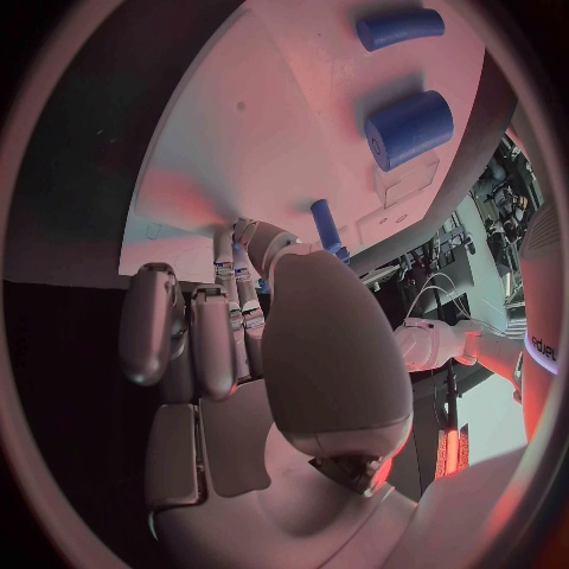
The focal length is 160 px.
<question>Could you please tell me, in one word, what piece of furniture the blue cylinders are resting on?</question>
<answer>Table</answer>
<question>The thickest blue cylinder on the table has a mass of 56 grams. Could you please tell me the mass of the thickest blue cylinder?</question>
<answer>The thickest blue cylinder has a mass of 56 grams.</answer>
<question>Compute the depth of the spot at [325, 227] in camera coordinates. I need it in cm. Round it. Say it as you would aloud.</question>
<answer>Thirteen centimetres.</answer>
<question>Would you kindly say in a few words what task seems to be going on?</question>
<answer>Robot hand handling tabletop objects</answer>
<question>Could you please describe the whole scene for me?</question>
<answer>A grey robotic hand reaches over a pale table, seen through a round, dark-edged camera view. Blue cylindrical objects and a clear, block-like item are on the table, and reddish light falls across parts of the scene. Another part of a robot and some cluttered equipment can be seen on the right.</answer>
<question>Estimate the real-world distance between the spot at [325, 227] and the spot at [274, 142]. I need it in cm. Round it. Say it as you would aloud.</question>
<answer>Seven centimetres.</answer>
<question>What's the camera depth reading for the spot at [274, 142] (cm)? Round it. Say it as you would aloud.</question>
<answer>Eight centimetres.</answer>
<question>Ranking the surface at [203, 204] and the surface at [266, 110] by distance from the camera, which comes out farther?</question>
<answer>The surface at [203, 204].</answer>
